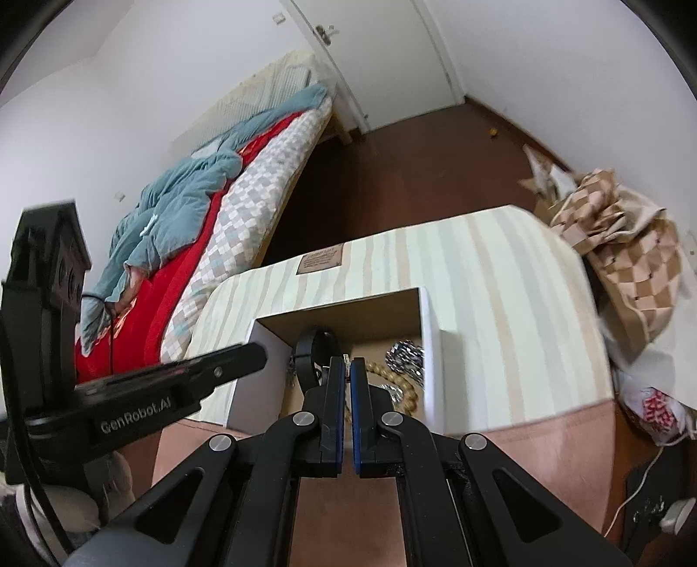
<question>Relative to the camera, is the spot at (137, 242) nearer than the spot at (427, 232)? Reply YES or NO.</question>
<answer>NO.</answer>
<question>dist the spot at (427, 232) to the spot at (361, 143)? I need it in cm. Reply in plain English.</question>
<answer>Best guess: 187.8 centimeters.</answer>
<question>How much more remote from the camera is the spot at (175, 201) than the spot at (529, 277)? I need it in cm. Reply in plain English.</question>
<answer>Just about 46.5 centimeters.</answer>
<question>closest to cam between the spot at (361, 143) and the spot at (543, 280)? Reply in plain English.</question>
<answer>The spot at (543, 280).</answer>
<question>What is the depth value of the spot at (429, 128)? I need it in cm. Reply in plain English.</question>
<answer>Somewhere near 154.9 centimeters.</answer>
